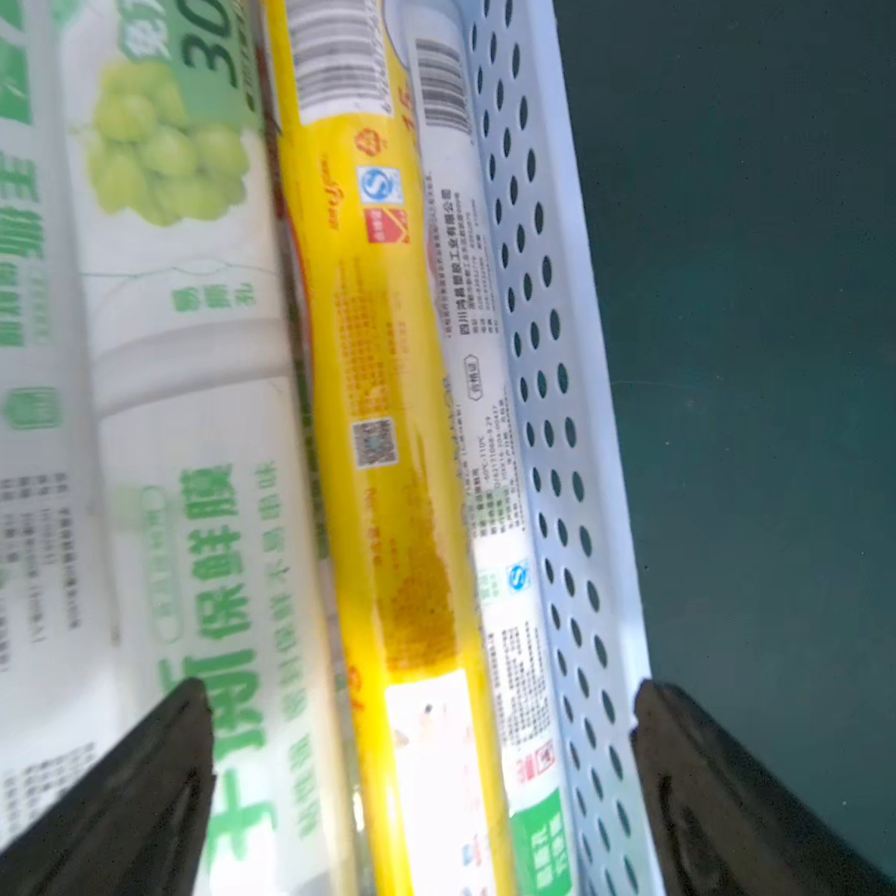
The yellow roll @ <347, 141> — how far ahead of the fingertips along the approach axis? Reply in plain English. 3.4 inches forward.
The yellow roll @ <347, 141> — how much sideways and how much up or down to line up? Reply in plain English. The move is 0.8 inches left and 3.5 inches up.
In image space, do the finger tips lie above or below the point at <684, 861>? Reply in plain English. The finger tips appear above the point at <684, 861> in the frame.
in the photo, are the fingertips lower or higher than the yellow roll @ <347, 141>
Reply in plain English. The fingertips are lower in the photo.
